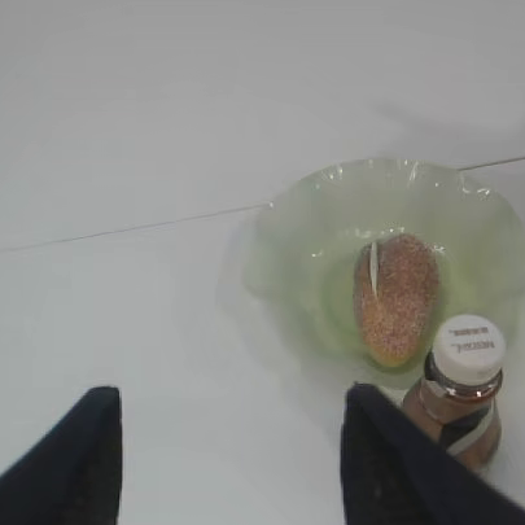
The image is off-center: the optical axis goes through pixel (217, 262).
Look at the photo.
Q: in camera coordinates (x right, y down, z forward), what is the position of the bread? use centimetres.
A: [12.5, 3.7, 45.5]
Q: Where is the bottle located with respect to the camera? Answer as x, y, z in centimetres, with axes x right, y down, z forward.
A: [11.7, 7.2, 32.7]
